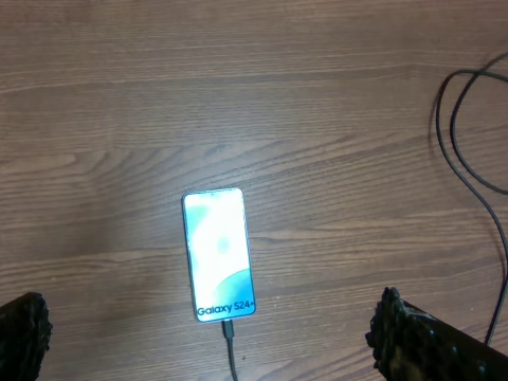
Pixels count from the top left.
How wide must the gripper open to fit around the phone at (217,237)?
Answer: 7.4 centimetres
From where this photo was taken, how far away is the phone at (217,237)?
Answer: 42.8 centimetres
